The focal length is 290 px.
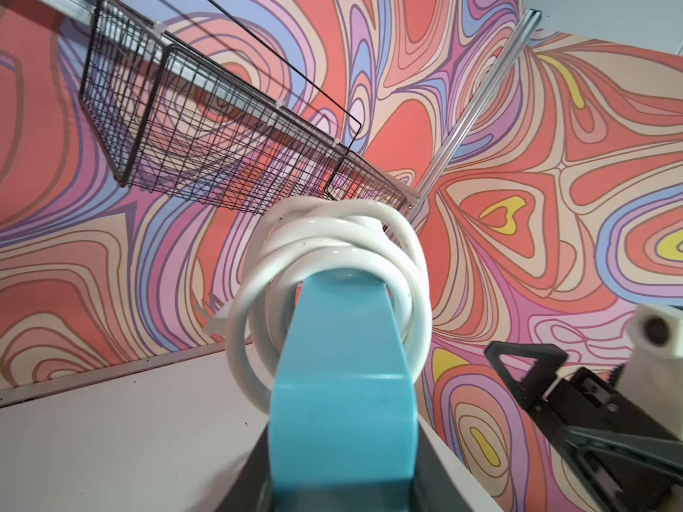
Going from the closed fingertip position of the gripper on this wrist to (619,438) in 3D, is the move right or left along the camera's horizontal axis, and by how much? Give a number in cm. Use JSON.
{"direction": "right", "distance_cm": 17.5}

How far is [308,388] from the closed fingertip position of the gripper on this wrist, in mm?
41

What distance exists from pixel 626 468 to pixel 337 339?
9.96 inches

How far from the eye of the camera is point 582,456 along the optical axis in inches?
7.58

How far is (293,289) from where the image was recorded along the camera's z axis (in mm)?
103

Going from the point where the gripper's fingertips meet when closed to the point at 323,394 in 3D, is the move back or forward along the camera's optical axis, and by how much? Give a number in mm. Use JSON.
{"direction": "back", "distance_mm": 34}

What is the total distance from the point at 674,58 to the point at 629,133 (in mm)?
145

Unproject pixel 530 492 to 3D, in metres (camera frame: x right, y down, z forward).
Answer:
(0.447, 0.525, 0.690)

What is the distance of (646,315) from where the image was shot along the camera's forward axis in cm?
22.7

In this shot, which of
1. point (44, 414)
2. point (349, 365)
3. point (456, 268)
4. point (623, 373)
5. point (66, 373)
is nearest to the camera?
point (349, 365)

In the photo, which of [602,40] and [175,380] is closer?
[175,380]

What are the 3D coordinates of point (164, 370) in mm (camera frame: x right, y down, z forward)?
(-310, 187, 500)

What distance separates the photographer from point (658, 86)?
23.29 inches

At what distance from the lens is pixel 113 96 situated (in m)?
0.297

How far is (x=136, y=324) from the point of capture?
0.473 metres

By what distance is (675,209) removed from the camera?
573mm

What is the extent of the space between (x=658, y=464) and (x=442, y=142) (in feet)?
2.516

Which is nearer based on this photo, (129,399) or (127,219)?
(127,219)

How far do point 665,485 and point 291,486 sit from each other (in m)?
0.258

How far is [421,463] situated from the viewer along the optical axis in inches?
2.65

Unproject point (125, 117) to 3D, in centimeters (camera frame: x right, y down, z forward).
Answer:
(-24.1, -14.5, 31.4)

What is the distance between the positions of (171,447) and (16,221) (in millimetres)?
330

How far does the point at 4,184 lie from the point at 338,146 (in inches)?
16.34

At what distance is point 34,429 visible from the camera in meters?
0.350

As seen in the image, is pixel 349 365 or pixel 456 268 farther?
pixel 456 268

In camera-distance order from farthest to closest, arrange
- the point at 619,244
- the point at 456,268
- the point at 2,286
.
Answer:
1. the point at 456,268
2. the point at 619,244
3. the point at 2,286

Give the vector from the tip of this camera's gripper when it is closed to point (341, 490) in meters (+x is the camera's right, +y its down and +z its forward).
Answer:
(0.001, -0.001, -0.032)
